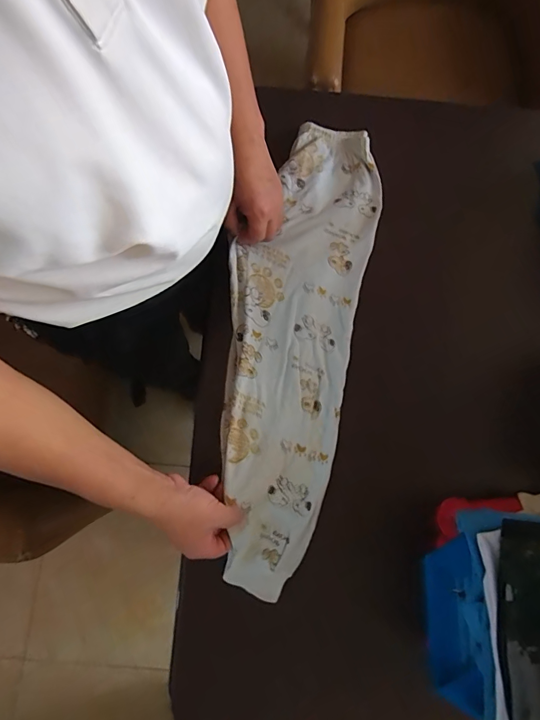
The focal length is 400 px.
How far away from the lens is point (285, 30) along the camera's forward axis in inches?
74.86

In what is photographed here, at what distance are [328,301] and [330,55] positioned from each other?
0.671 meters

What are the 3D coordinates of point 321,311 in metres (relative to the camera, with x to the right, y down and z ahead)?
(0.082, -0.074, 0.615)

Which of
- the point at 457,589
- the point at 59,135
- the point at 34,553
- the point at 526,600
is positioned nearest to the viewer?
the point at 59,135

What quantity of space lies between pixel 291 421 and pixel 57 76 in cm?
45.4

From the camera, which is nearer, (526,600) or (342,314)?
(526,600)

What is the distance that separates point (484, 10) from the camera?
43.25 inches

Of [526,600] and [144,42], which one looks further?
[526,600]

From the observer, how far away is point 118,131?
249 mm

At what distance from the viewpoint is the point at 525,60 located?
3.454 ft

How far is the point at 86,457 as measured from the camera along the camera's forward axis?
1.368 ft

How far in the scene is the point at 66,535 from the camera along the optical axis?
756mm

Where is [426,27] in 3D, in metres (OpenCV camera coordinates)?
(0.451, -0.949, 1.138)

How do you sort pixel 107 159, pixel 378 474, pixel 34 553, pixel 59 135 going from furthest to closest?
pixel 378 474, pixel 34 553, pixel 107 159, pixel 59 135

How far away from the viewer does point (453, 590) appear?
47.0 centimetres

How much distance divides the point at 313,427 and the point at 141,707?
4.051ft

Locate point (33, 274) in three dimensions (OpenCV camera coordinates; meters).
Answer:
(-0.172, -0.062, 0.299)

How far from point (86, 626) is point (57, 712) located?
0.793ft

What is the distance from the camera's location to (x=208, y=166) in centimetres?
35.8

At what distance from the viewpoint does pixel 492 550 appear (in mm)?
424

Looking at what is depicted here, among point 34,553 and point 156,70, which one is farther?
point 34,553

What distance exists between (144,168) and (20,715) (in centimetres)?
166.3

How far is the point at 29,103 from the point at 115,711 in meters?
1.586
